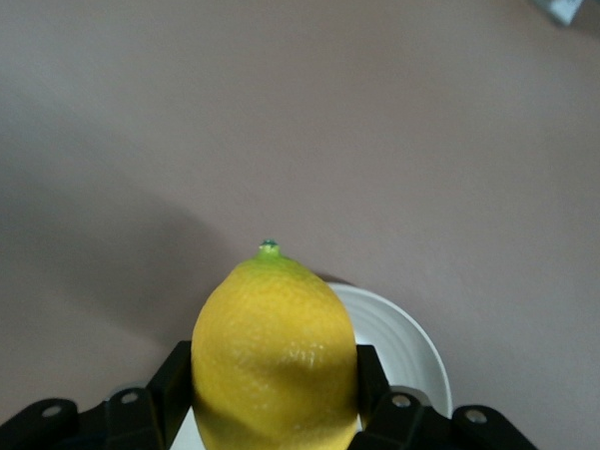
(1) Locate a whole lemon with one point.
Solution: (276, 356)
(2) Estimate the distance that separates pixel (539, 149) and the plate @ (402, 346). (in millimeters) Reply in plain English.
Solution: Just about 211 millimeters.
